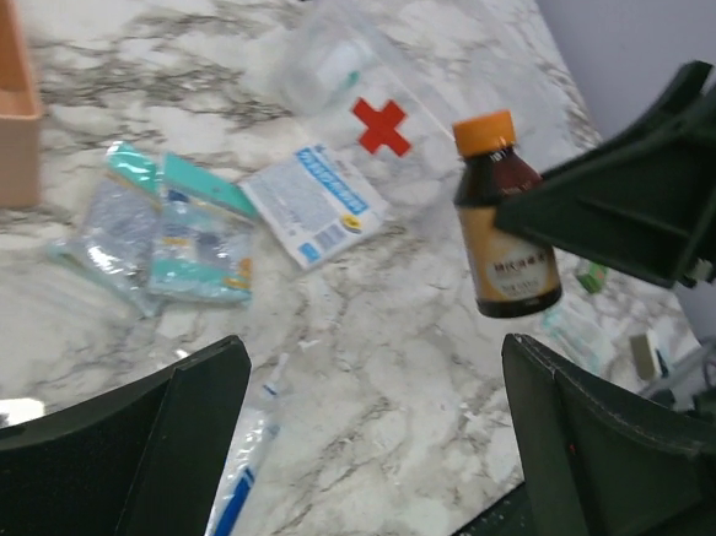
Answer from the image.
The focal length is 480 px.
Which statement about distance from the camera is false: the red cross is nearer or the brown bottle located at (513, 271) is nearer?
The red cross is nearer.
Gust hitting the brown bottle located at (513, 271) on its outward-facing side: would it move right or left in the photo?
Left.
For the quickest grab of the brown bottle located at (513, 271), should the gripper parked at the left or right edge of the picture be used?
Right.
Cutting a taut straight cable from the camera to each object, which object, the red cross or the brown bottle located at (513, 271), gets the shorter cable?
The brown bottle.
